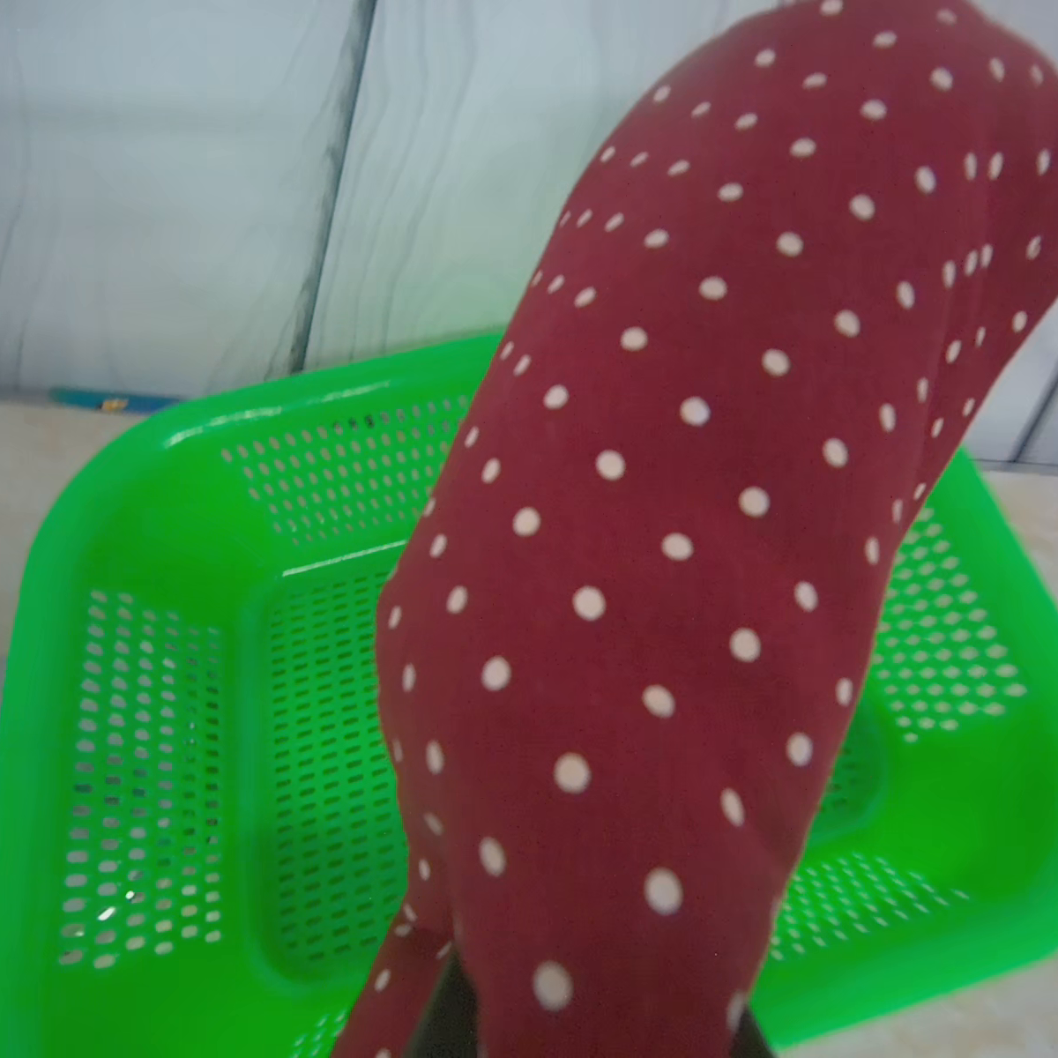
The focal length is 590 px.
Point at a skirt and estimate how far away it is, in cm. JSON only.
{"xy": [708, 458], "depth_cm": 8.0}
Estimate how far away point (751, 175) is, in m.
0.093
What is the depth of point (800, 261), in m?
0.088
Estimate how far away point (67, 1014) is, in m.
0.186
